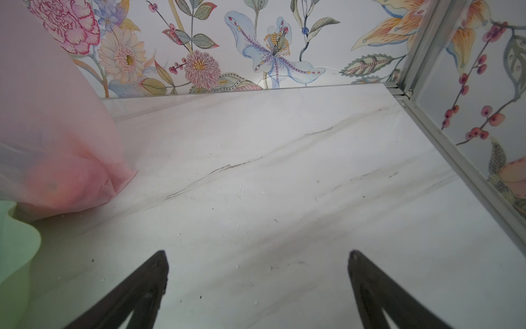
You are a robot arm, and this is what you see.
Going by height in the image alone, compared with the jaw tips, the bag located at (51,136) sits higher.
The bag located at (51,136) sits 239 mm from the gripper's fingertips.
